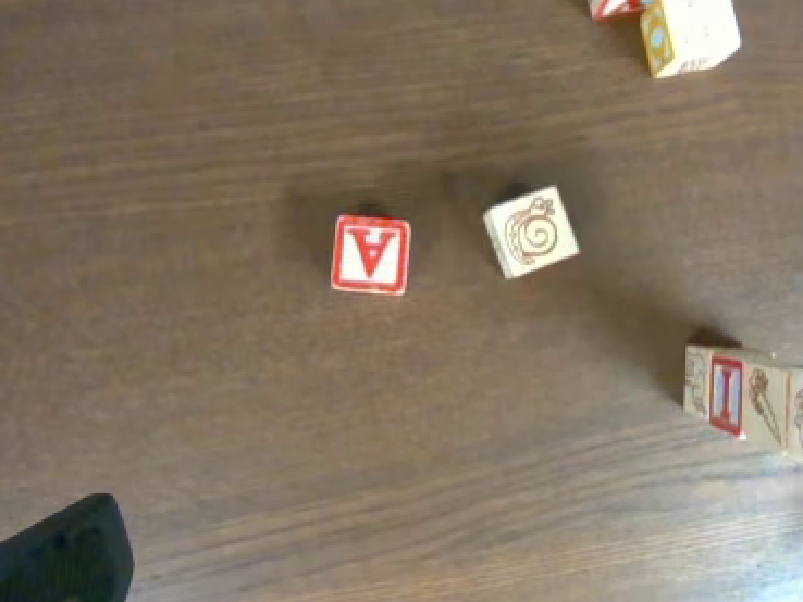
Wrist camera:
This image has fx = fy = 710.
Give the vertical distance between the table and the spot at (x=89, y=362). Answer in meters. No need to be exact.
0.00 m
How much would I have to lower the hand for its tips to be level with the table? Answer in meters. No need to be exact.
0.23 m
